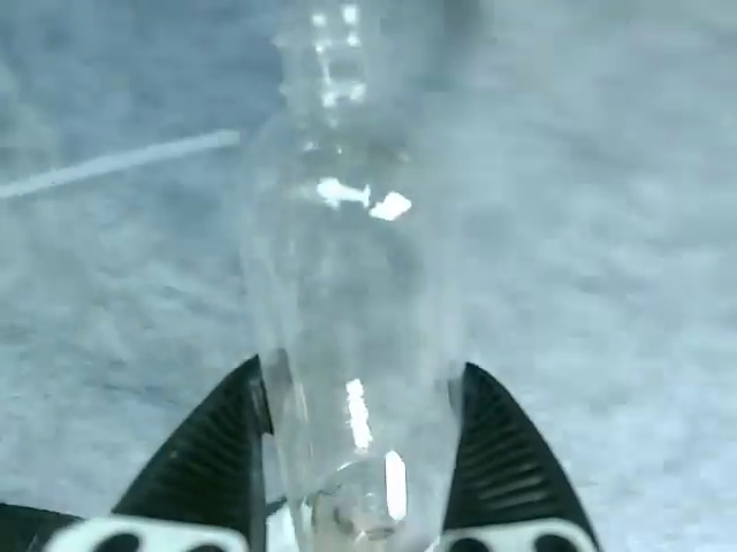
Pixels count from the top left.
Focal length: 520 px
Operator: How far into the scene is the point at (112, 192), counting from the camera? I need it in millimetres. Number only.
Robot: 121
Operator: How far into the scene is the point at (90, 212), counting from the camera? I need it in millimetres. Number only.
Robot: 124
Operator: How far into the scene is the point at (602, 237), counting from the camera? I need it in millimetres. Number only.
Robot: 120
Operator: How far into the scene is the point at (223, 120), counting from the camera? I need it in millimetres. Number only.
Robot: 109
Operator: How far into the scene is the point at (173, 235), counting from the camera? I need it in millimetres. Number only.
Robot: 127
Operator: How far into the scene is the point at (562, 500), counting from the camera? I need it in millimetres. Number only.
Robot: 81
